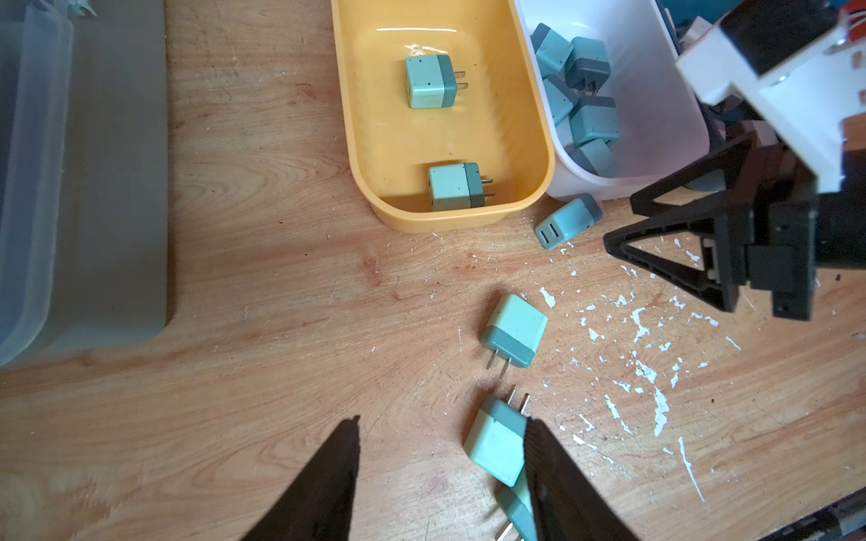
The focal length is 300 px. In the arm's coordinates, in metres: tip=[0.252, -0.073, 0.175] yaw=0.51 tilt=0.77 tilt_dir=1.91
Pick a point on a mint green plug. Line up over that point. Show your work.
Mint green plug: pixel (494, 440)
Spot straight below the gripper: (405, 387)
Error right in the image ~ 0.065 m
Error up in the image ~ -0.033 m
Image right, in the arm's axes = (cos(yaw), sin(yaw)) = (cos(0.51), sin(0.51)) = (0.873, 0.488)
Image up, in the arm's axes = (-sin(yaw), cos(yaw)) = (-0.488, 0.873)
Move = error right * image right + error up * image up = 0.065 * (0.873, 0.488) + (-0.033) * (-0.488, 0.873) = (0.073, 0.003) m
New position = tip + move = (0.252, -0.073) + (0.073, 0.003) = (0.325, -0.070) m
Length of the move = sqrt(0.073**2 + 0.003**2) = 0.073 m
Already lined up (within 0.02 m)? 0.073 >= 0.02, so no
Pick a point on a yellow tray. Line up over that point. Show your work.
Yellow tray: pixel (494, 132)
Spot straight below the gripper: (405, 387)
Error right in the image ~ 0.085 m
Error up in the image ~ 0.234 m
Image right, in the arm's axes = (cos(yaw), sin(yaw)) = (cos(0.51), sin(0.51)) = (0.873, 0.488)
Image up, in the arm's axes = (-sin(yaw), cos(yaw)) = (-0.488, 0.873)
Move = error right * image right + error up * image up = 0.085 * (0.873, 0.488) + 0.234 * (-0.488, 0.873) = (-0.040, 0.246) m
New position = tip + move = (0.252, -0.073) + (-0.040, 0.246) = (0.212, 0.173) m
Length of the move = sqrt((-0.040)**2 + 0.246**2) = 0.249 m
Already lined up (within 0.02 m)? 0.249 >= 0.02, so no
